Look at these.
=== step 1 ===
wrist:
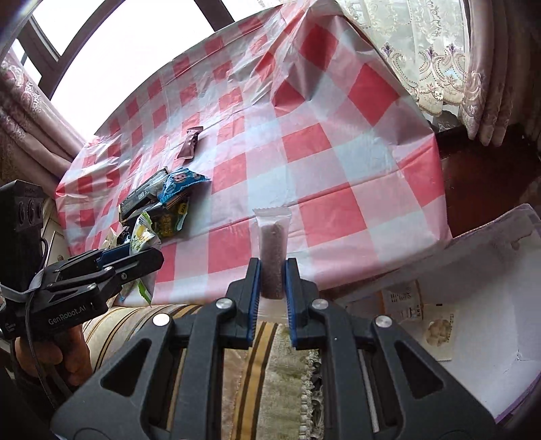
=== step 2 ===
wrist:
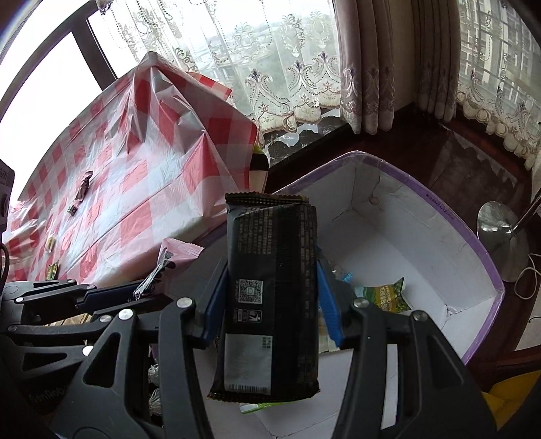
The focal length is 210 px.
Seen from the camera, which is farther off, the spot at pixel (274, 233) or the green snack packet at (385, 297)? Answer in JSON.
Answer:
{"result": "green snack packet at (385, 297)"}
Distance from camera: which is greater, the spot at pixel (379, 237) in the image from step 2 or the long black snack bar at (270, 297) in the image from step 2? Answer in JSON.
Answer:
{"result": "spot at pixel (379, 237) in the image from step 2"}
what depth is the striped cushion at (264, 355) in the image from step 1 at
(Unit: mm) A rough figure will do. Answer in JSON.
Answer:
{"result_mm": 124}
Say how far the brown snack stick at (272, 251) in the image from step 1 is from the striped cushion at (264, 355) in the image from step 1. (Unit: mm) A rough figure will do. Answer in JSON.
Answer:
{"result_mm": 83}
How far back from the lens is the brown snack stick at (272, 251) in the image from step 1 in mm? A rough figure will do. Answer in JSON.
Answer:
{"result_mm": 115}
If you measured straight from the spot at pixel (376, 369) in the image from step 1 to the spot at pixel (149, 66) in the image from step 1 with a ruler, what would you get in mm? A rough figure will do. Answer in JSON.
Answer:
{"result_mm": 881}
